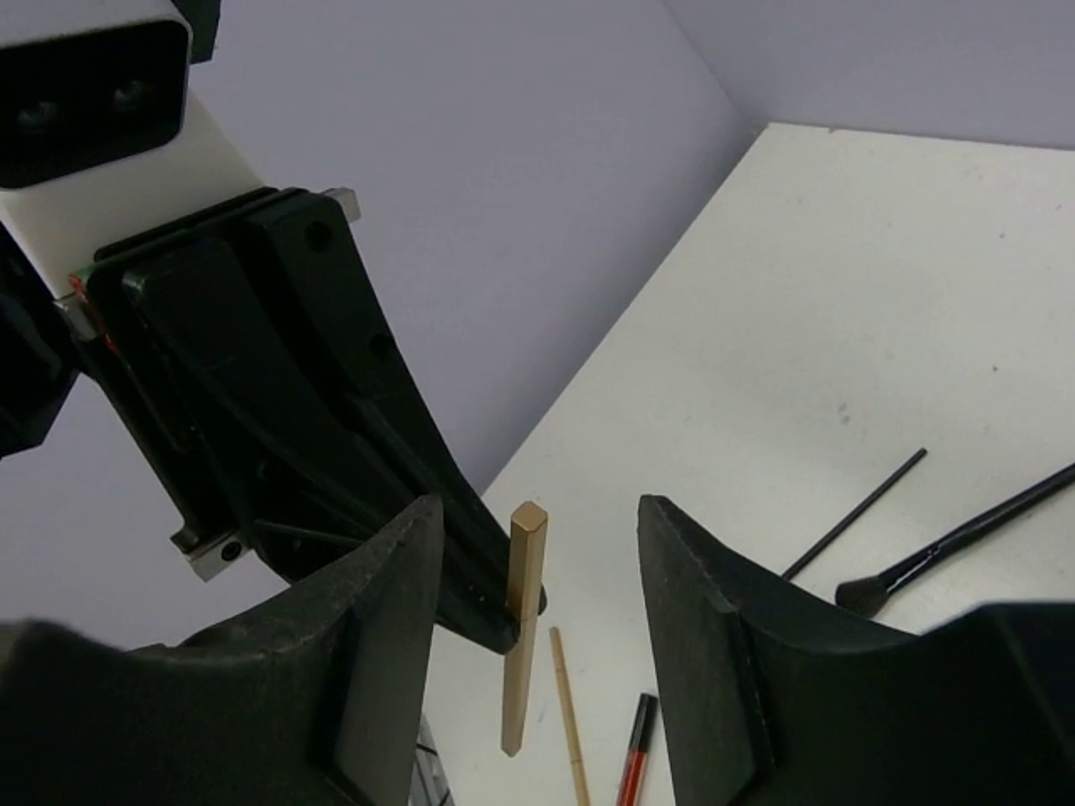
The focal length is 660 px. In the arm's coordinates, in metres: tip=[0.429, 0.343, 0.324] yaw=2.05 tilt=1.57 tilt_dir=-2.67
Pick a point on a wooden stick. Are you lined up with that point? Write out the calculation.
Wooden stick: at (528, 519)
Where the gripper would land if it went straight down: (979, 775)
Gap right in the image ≈ 0.000 m
Gap up in the image ≈ -0.004 m
Image right, in the arm's axes = (cos(yaw), sin(yaw)) = (cos(2.05), sin(2.05)) = (-0.461, 0.887)
Image up, in the arm's axes = (-sin(yaw), cos(yaw)) = (-0.887, -0.461)
Move = gap right × image right + gap up × image up = 0.000 × (-0.461, 0.887) + (-0.004) × (-0.887, -0.461) = (0.004, 0.002) m
Target = tip + move = (0.429, 0.343) + (0.004, 0.002) = (0.433, 0.345) m
Distance to move = √(0.004² + 0.002²) = 0.004 m
Lined up (within 0.02 m)? 0.004 < 0.02, so yes
